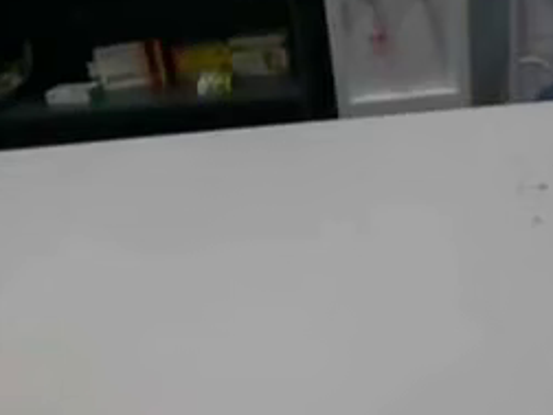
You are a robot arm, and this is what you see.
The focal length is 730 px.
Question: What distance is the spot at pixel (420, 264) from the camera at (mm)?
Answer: About 436mm

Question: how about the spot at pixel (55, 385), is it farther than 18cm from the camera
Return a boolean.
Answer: True

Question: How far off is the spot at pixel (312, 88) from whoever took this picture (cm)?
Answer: About 179.4cm

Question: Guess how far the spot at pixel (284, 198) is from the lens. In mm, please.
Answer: About 541mm

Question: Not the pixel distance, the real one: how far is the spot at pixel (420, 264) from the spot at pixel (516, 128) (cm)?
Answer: About 20.7cm

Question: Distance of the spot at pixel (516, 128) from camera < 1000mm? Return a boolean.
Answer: True

